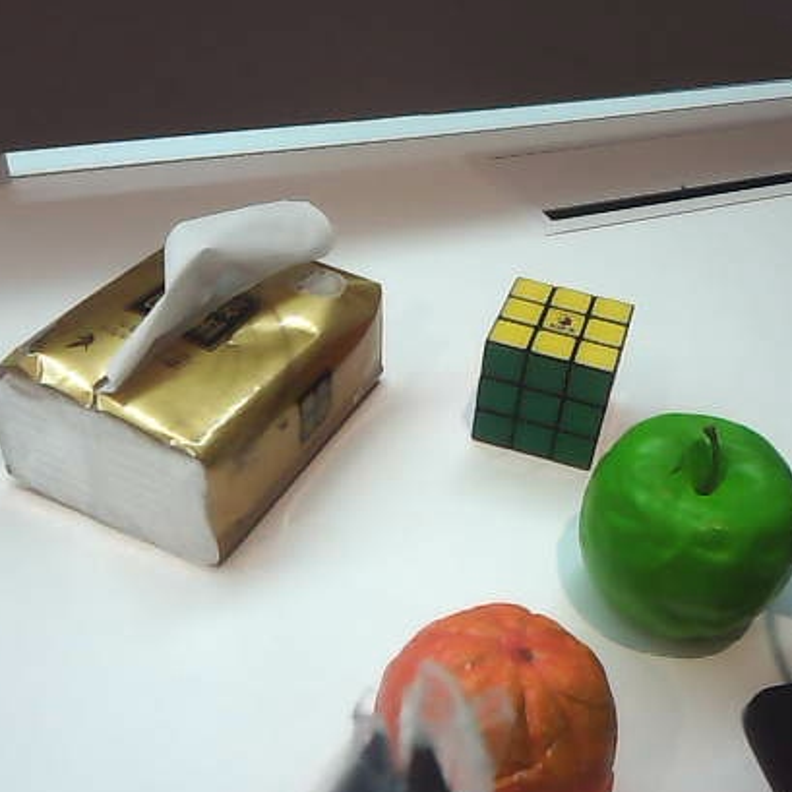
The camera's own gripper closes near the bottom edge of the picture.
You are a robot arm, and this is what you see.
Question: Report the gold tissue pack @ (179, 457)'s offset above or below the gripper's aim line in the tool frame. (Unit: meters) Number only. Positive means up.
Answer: -0.080

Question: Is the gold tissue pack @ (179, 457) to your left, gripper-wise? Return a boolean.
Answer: True

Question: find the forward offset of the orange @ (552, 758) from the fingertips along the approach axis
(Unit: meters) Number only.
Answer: 0.093

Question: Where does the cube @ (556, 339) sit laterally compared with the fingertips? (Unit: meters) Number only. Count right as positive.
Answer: 0.039

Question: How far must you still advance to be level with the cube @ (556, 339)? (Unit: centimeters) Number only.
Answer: 28.3

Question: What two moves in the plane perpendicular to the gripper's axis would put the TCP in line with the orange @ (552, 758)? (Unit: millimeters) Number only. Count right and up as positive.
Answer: (27, -107)

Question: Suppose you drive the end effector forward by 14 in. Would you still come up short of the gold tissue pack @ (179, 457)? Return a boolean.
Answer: False

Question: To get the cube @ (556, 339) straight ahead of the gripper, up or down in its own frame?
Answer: down

